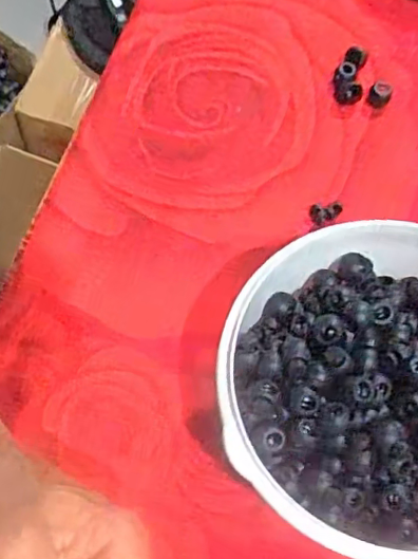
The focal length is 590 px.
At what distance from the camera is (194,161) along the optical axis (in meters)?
0.405

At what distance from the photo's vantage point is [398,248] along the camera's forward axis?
0.311 m

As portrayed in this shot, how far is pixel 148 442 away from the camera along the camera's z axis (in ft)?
1.043

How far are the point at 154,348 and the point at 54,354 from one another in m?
0.058

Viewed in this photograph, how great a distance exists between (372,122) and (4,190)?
0.502 metres

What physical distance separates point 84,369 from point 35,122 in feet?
1.716

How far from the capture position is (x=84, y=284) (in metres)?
0.360

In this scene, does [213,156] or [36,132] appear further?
[36,132]

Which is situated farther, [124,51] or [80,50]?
[80,50]

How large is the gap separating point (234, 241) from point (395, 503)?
187mm

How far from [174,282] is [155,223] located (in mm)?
42

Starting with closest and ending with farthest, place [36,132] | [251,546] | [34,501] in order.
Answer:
[34,501] → [251,546] → [36,132]

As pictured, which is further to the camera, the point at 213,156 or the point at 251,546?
the point at 213,156

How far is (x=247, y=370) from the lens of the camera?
281 millimetres

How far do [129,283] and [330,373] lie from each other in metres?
0.140

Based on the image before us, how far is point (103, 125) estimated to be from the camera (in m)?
0.405

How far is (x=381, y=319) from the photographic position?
0.296 meters

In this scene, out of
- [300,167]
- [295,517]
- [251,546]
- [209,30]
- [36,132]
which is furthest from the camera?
[36,132]

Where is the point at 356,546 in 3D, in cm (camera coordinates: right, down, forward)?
(6.2, 11.2, 23.2)

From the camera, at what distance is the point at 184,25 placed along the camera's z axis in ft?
1.472

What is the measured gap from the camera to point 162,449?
31.8cm

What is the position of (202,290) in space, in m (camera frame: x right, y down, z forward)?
(-0.004, 0.008, 0.364)

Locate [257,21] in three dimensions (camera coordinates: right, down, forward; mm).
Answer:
(34, -178, 463)
